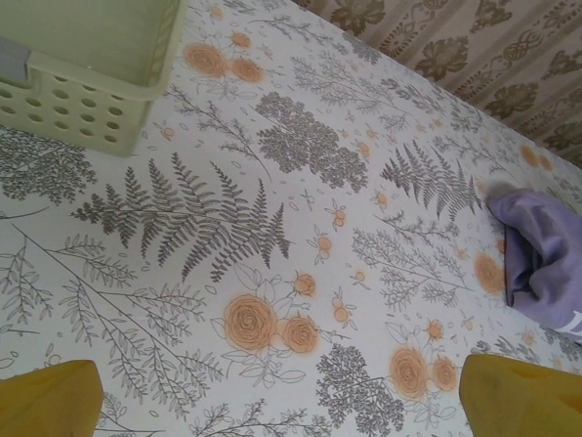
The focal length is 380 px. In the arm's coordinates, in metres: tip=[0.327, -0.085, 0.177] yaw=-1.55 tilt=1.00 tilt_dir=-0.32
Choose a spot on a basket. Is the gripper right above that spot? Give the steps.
Basket: pixel (64, 88)
Spot straight below the gripper: (153, 404)
Error right in the image ≈ -0.080 m
Error up in the image ≈ 0.154 m
Image right, in the arm's axes = (cos(yaw), sin(yaw)) = (cos(-1.55), sin(-1.55)) = (0.021, -1.000)
Image up, in the arm's axes = (-sin(yaw), cos(yaw)) = (1.000, 0.021)
Move = error right * image right + error up * image up = -0.080 * (0.021, -1.000) + 0.154 * (1.000, 0.021) = (0.152, 0.083) m
Goal = tip + move = (0.327, -0.085) + (0.152, 0.083) = (0.479, -0.002) m
Length of the move = sqrt(0.152^2 + 0.083^2) = 0.173 m
Lined up (within 0.02 m)? 0.173 >= 0.02, so no
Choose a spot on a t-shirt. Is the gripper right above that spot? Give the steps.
T-shirt: pixel (543, 259)
Spot straight below the gripper: (153, 404)
Error right in the image ≈ 0.388 m
Error up in the image ≈ 0.146 m
Image right, in the arm's axes = (cos(yaw), sin(yaw)) = (cos(-1.55), sin(-1.55)) = (0.021, -1.000)
Image up, in the arm's axes = (-sin(yaw), cos(yaw)) = (1.000, 0.021)
Move = error right * image right + error up * image up = 0.388 * (0.021, -1.000) + 0.146 * (1.000, 0.021) = (0.154, -0.385) m
Goal = tip + move = (0.327, -0.085) + (0.154, -0.385) = (0.481, -0.470) m
Length of the move = sqrt(0.154^2 + (-0.385)^2) = 0.415 m
Lined up (within 0.02 m)? 0.415 >= 0.02, so no
